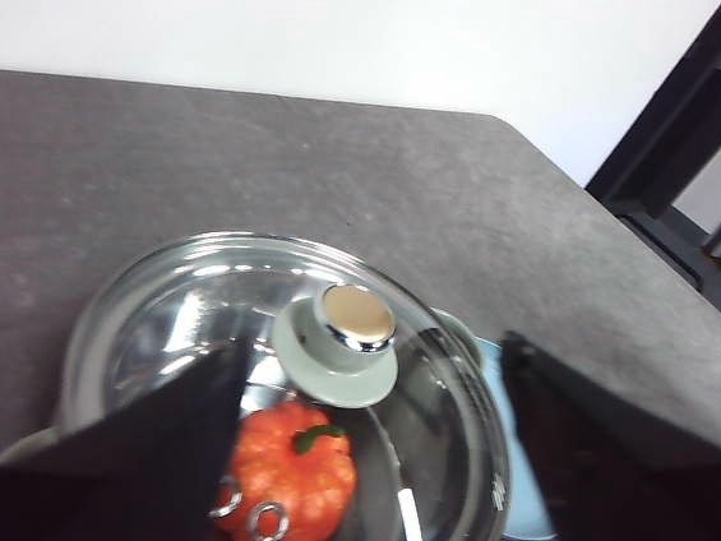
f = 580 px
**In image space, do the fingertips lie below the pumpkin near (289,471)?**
No.

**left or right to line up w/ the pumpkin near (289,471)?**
Left.

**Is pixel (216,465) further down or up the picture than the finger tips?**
Down.

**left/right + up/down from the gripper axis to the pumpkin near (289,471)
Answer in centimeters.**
Left 4.2 centimeters / down 13.1 centimeters.

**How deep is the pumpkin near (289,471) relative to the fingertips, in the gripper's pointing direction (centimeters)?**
Approximately 10.6 centimeters.

